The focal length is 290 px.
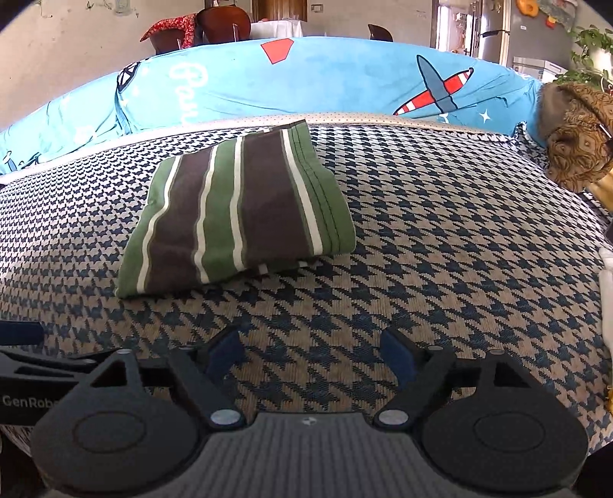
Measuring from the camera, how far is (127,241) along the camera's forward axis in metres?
0.24

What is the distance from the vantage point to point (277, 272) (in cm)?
20.0

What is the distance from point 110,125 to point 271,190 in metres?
0.54

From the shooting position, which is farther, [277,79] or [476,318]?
[277,79]

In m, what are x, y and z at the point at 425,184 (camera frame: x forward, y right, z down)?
(0.287, 0.128, -0.090)

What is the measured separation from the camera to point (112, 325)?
16.5 cm

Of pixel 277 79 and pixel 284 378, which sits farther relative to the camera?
pixel 277 79

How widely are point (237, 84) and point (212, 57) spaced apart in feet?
0.27

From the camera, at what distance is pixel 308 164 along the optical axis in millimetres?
228

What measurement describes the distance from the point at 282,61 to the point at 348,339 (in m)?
0.49

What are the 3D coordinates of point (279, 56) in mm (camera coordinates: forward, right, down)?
(416, -53, -381)

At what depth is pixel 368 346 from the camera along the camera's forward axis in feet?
0.51

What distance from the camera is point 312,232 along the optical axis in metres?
0.17

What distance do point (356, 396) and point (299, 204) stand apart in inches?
4.72

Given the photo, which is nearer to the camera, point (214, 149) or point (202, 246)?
point (202, 246)

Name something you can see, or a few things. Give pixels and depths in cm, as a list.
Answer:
- blue sheet (306, 80): 43.6 cm

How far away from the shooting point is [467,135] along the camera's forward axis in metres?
0.45

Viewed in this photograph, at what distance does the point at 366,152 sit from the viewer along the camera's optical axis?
349mm
